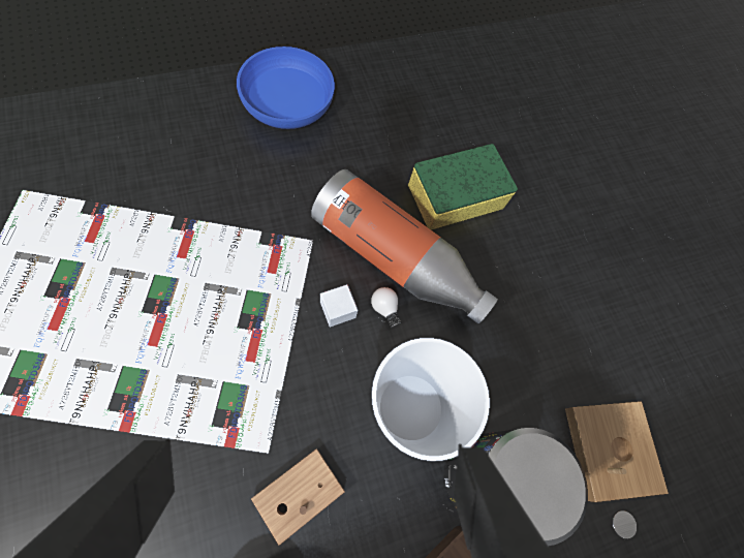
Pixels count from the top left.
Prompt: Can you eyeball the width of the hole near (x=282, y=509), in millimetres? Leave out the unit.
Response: 9

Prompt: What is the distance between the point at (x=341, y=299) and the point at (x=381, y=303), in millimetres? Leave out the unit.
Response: 39

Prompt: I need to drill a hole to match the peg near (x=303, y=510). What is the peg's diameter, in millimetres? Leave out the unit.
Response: 6

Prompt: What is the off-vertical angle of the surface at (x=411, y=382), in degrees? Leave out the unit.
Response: 89

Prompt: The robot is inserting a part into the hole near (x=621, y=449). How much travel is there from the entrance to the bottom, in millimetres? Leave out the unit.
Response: 7

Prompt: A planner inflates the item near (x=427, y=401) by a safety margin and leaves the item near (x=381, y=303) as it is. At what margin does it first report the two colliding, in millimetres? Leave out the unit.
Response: 41

